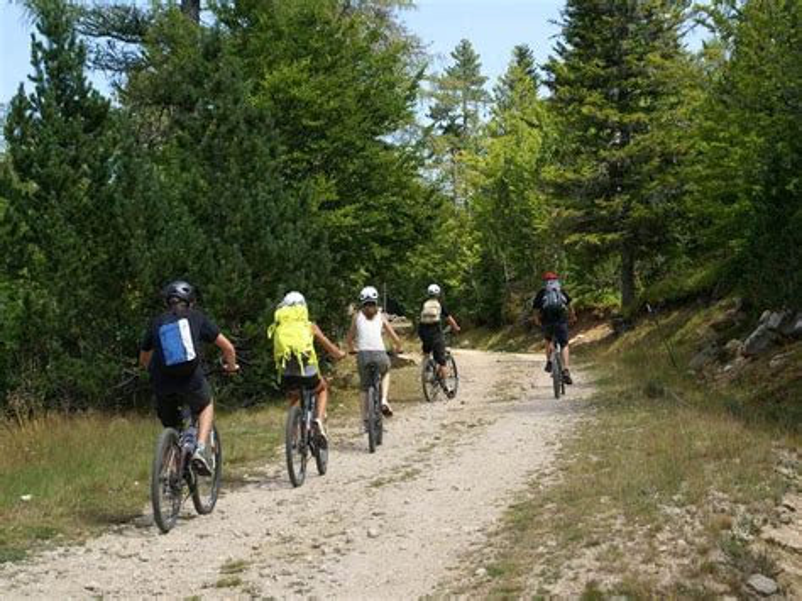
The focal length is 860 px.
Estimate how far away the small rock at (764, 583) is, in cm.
523.4
